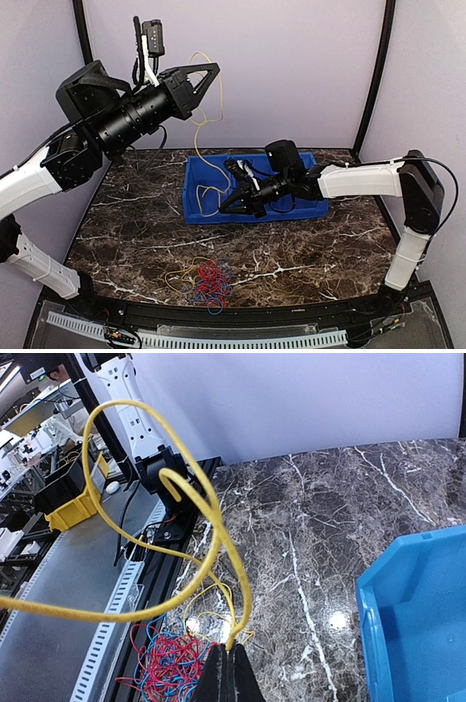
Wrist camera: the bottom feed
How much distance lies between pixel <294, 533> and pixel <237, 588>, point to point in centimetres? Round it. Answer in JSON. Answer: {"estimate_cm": 13}
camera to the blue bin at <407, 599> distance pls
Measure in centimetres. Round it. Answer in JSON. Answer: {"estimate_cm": 23}
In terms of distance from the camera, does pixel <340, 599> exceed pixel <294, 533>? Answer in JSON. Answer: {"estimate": false}
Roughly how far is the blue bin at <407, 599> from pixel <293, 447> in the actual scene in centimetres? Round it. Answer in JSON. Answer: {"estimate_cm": 47}
